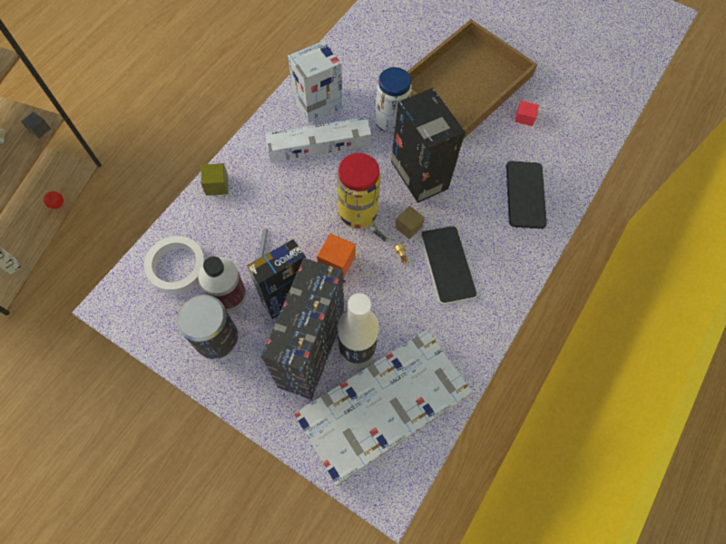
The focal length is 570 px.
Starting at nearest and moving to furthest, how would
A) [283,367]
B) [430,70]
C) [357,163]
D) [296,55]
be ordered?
[283,367], [357,163], [296,55], [430,70]

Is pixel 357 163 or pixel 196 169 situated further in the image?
pixel 196 169

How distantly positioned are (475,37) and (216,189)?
65.1 cm

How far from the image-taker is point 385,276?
1.014m

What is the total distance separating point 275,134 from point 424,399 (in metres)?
0.562

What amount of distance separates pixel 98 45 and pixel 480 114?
5.840 ft

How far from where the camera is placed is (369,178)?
92.6 cm

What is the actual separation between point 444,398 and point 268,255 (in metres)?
0.351

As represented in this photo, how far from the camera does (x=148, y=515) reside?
156.9 centimetres

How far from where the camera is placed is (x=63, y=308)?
180.1 centimetres

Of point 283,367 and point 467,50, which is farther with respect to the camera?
point 467,50

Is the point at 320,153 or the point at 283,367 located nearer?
the point at 283,367

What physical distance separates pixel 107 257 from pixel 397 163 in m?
1.213

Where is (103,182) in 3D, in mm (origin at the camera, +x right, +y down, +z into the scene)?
(-903, -310, 1987)

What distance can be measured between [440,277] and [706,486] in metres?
1.210

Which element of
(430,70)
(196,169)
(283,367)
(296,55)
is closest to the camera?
(283,367)

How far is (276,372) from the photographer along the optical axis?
2.666 ft

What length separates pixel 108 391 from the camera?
5.581ft

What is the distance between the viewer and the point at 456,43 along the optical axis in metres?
1.228

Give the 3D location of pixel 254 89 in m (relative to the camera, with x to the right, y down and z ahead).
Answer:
(-0.410, -0.692, 2.165)

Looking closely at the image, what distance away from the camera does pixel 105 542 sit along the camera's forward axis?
5.051 feet

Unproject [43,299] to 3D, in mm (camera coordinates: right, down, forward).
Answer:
(-1013, 88, 1811)

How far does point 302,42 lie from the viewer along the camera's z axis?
226.5cm
